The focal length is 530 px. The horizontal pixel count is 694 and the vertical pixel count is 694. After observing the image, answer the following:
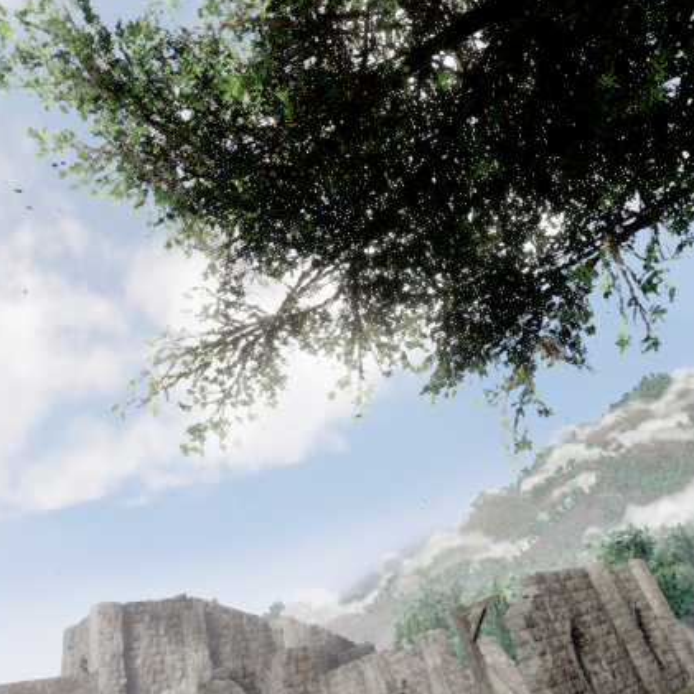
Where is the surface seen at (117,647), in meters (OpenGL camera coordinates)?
(-12.37, -16.15, -25.96)

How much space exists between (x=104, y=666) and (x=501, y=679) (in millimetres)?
20279

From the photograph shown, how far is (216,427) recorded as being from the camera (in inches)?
187

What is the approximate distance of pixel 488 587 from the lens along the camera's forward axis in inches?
1368

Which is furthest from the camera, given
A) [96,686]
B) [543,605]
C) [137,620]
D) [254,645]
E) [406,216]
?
[254,645]

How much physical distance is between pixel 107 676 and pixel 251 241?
2942cm

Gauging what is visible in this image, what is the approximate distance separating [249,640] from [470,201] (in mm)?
34519

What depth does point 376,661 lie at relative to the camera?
1175 inches

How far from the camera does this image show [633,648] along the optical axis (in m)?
21.0

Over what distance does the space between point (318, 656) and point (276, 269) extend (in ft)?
119

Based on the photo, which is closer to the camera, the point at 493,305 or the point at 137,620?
the point at 493,305

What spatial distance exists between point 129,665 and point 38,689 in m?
4.69

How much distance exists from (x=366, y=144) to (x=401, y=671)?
32.2m

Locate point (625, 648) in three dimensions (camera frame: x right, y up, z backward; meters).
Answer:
(11.64, -12.68, -21.11)

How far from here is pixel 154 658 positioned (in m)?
27.0

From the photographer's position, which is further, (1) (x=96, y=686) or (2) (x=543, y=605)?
(1) (x=96, y=686)

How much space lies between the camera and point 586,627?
20113mm

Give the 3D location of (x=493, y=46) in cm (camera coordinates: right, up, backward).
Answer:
(82, 168, -331)

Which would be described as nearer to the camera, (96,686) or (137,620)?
(96,686)

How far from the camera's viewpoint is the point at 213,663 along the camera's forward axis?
28920 mm

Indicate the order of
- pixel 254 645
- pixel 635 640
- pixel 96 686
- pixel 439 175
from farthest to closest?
pixel 254 645, pixel 96 686, pixel 635 640, pixel 439 175

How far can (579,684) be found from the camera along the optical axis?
17.4 m

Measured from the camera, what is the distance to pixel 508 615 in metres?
18.2
